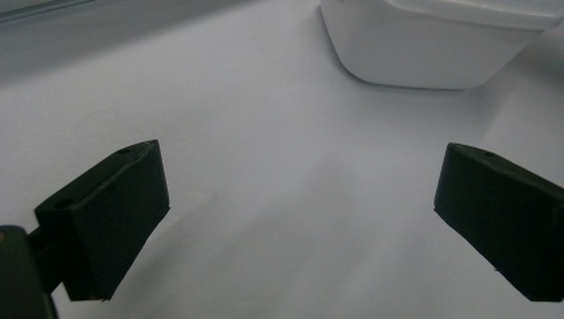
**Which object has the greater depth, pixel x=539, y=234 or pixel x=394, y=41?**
pixel x=394, y=41

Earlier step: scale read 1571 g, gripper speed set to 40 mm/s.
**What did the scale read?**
1571 g

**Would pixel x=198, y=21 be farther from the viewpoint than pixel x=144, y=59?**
yes

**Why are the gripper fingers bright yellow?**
They aren't; they're black.

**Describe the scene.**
Two dark gripper fingers reach in from the left and right edges over a pale, mostly bare surface. Part of a white container with rounded corners is visible at the top right. Soft shadows fall across the surface.

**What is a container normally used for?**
It is used for holding or storing things.

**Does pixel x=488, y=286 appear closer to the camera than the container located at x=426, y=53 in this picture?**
yes

